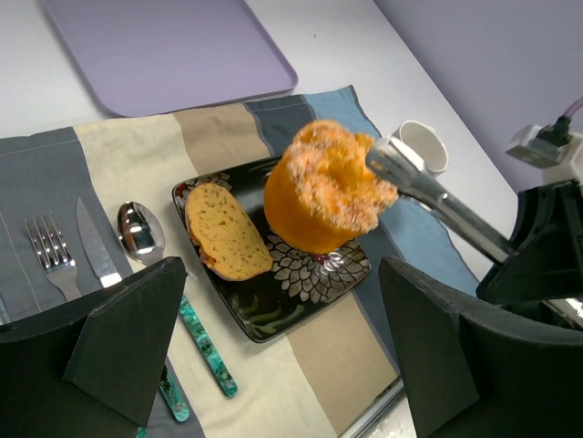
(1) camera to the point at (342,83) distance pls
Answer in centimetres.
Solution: 63.9 cm
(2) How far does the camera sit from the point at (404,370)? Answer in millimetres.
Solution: 117 mm
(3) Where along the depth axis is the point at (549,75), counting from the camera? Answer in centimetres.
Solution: 65.6 cm
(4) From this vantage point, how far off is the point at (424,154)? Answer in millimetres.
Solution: 489 mm
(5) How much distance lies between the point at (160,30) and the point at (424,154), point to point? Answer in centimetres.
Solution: 41.0 cm
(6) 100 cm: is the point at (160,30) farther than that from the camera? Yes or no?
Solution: no
